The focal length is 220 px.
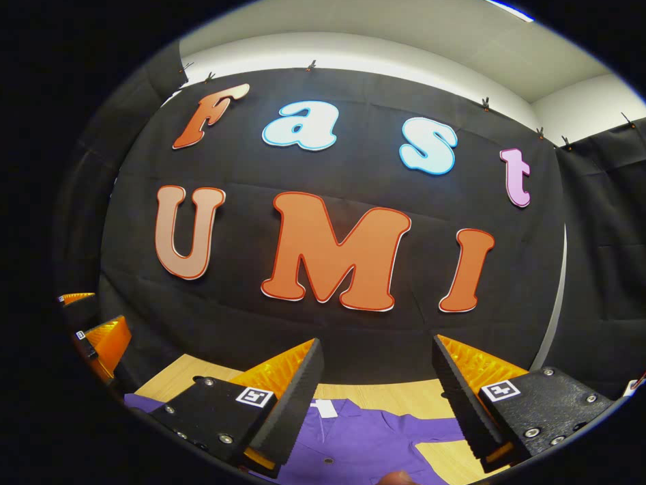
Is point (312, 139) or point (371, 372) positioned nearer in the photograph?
point (312, 139)

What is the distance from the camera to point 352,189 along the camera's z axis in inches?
20.95

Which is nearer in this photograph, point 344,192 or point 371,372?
point 344,192

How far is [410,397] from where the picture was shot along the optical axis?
0.521 meters

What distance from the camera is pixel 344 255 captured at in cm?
52.7

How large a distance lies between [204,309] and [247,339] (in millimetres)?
166

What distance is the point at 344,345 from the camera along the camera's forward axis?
571mm

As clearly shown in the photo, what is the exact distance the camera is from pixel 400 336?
22.37 inches

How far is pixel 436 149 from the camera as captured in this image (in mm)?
532

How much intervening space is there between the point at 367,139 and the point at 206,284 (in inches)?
25.15

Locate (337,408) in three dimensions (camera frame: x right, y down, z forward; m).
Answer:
(0.005, 0.541, 0.461)

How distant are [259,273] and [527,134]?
1.245m

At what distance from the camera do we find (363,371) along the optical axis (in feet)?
1.947

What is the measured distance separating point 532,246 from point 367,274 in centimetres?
67.7

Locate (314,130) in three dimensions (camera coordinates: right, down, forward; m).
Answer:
(-0.041, -0.354, 0.541)

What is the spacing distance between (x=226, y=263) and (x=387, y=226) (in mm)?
434

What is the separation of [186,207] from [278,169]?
0.303m

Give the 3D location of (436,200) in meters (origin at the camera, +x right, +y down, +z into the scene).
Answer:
(0.308, -0.135, 0.533)

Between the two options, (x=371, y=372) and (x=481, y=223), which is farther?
(x=371, y=372)

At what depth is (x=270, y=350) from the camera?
22.82 inches

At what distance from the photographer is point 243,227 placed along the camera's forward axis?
0.534 metres
